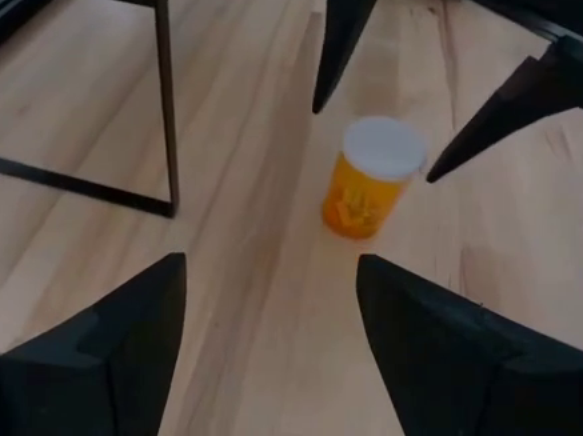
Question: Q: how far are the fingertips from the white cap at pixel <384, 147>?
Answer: 14.8 centimeters.

